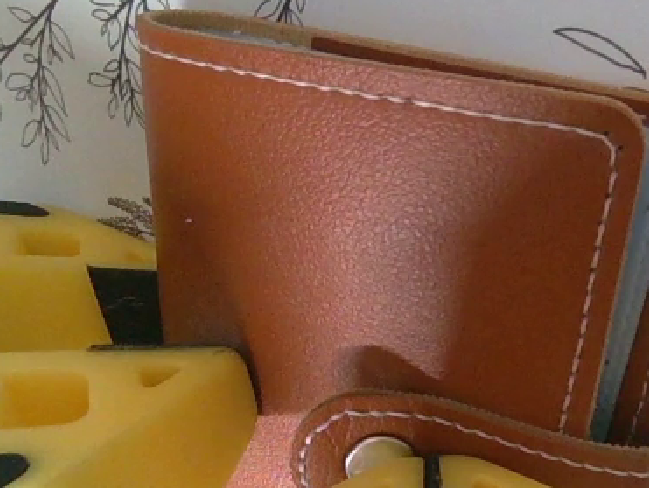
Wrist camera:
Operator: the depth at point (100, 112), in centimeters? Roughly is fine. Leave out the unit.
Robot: 13
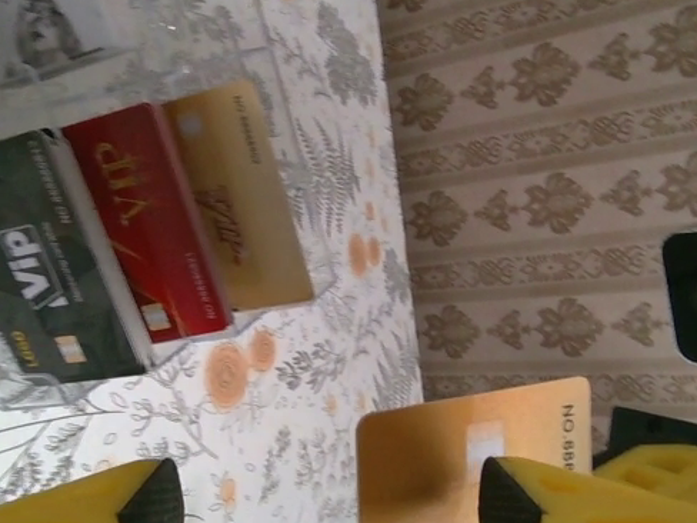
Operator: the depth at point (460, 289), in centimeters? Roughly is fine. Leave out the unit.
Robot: 68
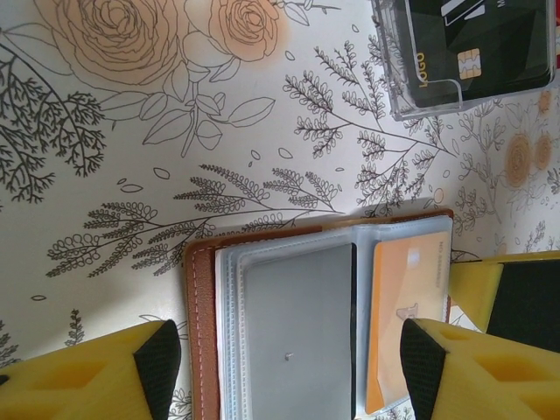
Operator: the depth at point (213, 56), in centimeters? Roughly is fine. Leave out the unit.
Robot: 11
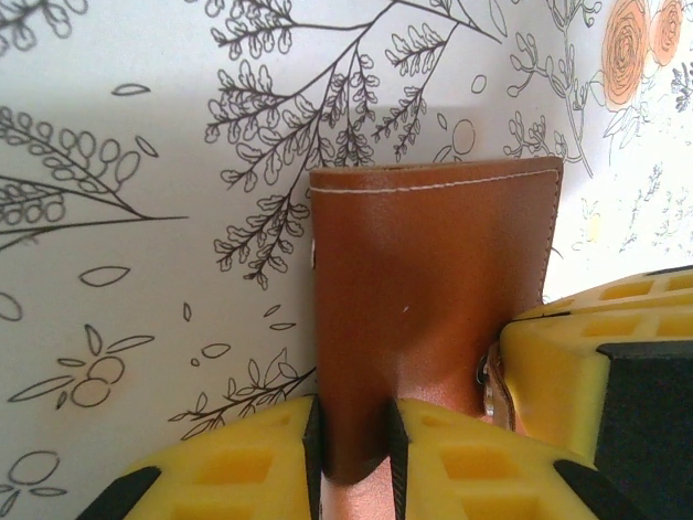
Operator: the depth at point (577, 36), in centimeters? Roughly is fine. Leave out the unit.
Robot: 13
